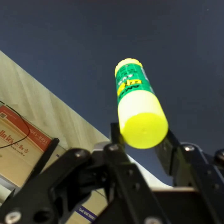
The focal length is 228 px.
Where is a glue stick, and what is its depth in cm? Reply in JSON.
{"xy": [142, 124], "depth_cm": 14.1}
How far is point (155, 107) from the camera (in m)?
0.145
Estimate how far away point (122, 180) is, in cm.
9.2
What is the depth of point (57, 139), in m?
1.654
